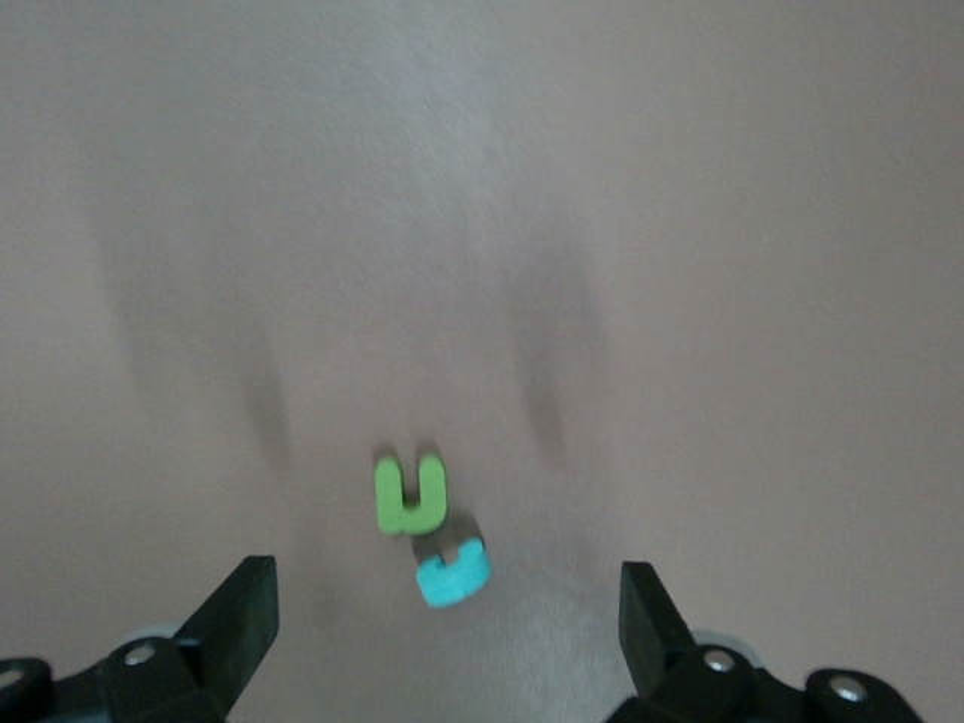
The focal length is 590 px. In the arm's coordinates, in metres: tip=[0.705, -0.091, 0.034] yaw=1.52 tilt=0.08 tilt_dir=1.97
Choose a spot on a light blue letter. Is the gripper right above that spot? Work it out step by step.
Light blue letter: at (454, 574)
Where the gripper would land: (449, 556)
Error right in the image ≈ 0.001 m
Error up in the image ≈ -0.003 m
Image right, in the arm's axes = (cos(yaw), sin(yaw)) = (cos(1.52), sin(1.52)) = (0.051, 0.999)
Image up, in the arm's axes = (-sin(yaw), cos(yaw)) = (-0.999, 0.051)
Move = error right · image right + error up · image up = 0.001 · (0.051, 0.999) + (-0.003) · (-0.999, 0.051) = (0.003, 0.001) m
Target = tip + move = (0.705, -0.091) + (0.003, 0.001) = (0.708, -0.090) m
Distance to move = √(0.003² + 0.001²) = 0.003 m
Lined up (within 0.02 m)? 0.003 < 0.02, so yes
